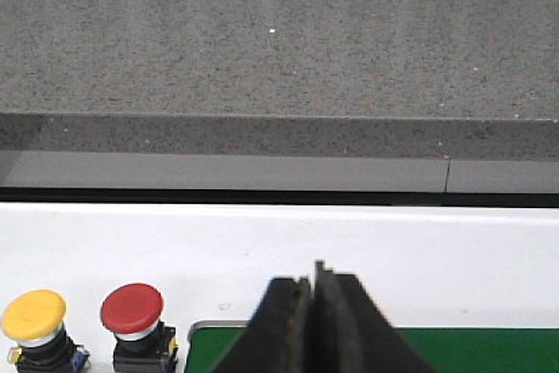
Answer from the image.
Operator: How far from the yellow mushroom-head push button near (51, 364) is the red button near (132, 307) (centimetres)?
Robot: Around 6.9 cm.
